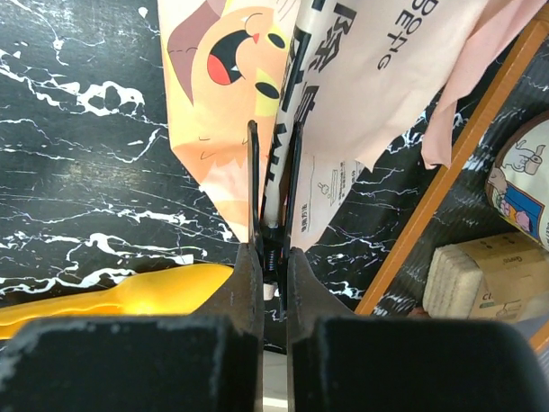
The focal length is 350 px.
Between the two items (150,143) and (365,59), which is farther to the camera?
(150,143)

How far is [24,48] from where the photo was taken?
0.226 m

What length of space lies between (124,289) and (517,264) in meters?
0.394

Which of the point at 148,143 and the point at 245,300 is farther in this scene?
the point at 148,143

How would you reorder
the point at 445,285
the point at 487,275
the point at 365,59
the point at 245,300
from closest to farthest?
the point at 245,300, the point at 365,59, the point at 487,275, the point at 445,285

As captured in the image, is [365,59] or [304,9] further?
[365,59]

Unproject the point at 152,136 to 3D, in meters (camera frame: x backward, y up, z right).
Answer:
(-0.274, 0.054, -0.094)

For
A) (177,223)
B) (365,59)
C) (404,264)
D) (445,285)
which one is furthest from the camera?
(404,264)

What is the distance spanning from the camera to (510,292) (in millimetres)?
353

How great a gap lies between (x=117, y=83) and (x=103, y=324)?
25.3 cm

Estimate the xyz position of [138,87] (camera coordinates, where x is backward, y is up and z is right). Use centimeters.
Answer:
(-25.3, 8.4, -9.7)

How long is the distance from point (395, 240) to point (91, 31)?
1.125ft

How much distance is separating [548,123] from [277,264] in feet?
1.022

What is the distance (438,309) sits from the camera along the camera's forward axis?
405mm

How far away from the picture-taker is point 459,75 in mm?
167

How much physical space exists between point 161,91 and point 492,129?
314 millimetres

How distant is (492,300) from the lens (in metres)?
0.377

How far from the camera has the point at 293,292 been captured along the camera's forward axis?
0.095 metres

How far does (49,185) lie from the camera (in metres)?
0.276

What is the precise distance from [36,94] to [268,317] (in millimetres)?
314

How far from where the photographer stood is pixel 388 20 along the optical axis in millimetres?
136

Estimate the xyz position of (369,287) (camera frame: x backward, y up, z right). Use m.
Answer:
(-0.403, -0.094, 0.110)

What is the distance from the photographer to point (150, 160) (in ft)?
0.932
